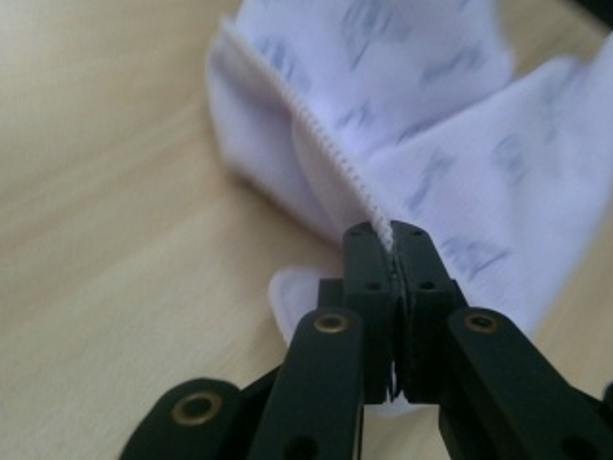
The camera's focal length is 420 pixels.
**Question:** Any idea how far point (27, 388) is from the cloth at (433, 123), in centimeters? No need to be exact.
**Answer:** Close to 18 centimeters.

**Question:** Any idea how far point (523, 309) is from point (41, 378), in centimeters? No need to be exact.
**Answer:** Close to 17 centimeters.

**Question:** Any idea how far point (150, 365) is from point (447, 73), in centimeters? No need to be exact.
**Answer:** Close to 17 centimeters.

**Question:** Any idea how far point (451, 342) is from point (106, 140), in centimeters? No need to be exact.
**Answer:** Close to 14 centimeters.

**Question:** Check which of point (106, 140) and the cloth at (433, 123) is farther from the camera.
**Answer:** That's the cloth at (433, 123).

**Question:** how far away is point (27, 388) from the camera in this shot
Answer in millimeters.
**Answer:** That's 112 millimeters.

